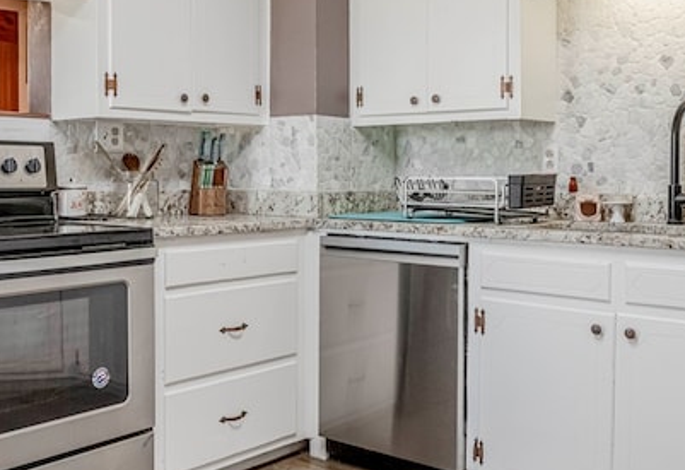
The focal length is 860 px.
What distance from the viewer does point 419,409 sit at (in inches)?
119

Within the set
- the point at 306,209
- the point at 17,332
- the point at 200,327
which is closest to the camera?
the point at 17,332

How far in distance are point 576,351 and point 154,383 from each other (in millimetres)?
1339

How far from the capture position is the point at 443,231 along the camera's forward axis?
291cm

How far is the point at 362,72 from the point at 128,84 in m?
1.00

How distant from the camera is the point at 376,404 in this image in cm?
313

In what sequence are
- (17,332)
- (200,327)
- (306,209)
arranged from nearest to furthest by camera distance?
(17,332) < (200,327) < (306,209)

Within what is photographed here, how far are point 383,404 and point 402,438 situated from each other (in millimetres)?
136

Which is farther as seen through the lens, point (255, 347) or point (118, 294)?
point (255, 347)

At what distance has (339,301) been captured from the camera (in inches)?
128

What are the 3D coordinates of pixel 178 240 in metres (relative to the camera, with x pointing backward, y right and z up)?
(-2.87, -0.55, -0.02)

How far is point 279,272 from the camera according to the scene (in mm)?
3258

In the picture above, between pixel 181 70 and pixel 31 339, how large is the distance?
129 cm

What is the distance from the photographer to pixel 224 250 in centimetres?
303

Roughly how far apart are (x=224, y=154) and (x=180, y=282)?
3.42 feet

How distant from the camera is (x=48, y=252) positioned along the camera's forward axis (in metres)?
2.42

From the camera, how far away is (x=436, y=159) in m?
3.75

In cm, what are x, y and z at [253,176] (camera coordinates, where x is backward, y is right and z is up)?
(-370, -38, 25)

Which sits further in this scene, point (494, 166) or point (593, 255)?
point (494, 166)

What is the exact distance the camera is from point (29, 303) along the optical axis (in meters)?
2.40

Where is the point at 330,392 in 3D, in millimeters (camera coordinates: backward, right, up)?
(-3296, -45, -598)

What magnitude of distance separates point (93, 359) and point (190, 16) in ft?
4.65
